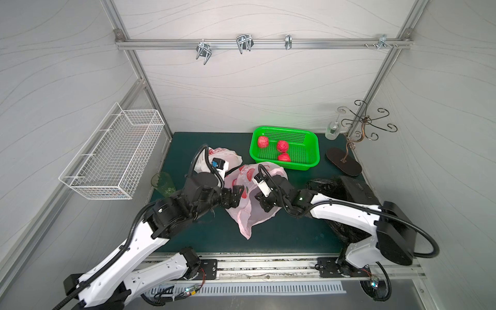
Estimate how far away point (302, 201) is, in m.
0.595
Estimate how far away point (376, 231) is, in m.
0.432
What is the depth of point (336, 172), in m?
1.057
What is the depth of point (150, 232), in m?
0.409
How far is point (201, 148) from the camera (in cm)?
44.4
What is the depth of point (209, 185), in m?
0.448
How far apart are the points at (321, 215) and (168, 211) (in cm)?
41.4
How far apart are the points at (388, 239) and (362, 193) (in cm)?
47.5
